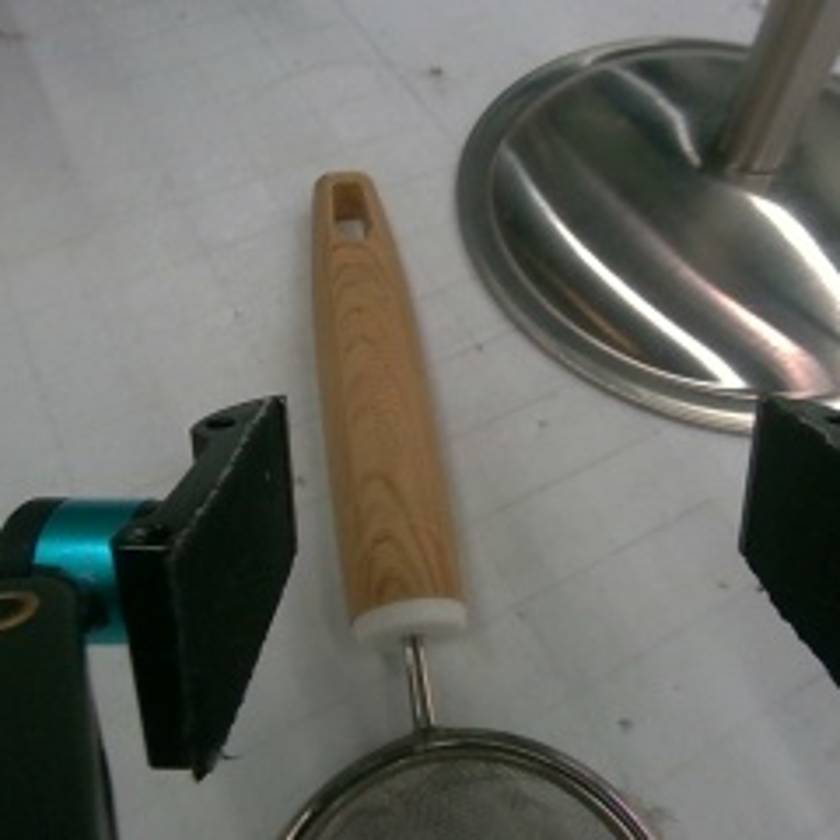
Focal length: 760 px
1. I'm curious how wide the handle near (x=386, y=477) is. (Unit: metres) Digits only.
0.021
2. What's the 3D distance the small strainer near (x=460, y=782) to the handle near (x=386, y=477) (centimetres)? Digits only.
5.4
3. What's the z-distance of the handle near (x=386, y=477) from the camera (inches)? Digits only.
5.6
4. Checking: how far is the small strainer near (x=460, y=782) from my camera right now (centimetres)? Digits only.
12.8
